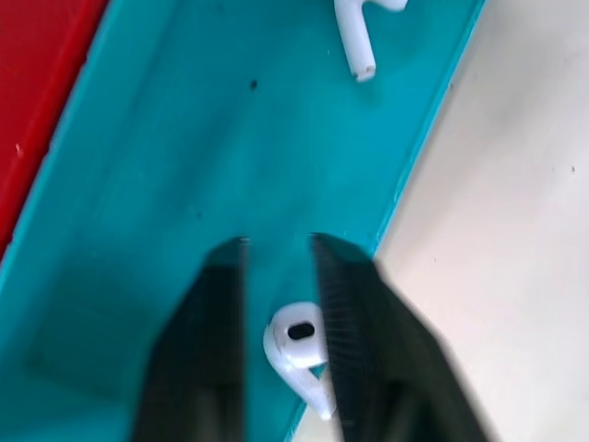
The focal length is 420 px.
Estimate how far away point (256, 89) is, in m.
0.12
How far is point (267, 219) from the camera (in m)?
0.12
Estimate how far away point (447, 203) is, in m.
0.14
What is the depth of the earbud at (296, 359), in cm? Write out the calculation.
Actual size: about 2.6 cm
Edges: (289, 305), (302, 399)
Apparent size = sqrt((302 - 289)^2 + (399 - 305)^2) = 95 px
Depth = focal length * actual size / apparent size = 420 * 2.6 / 95 = 11.5 cm
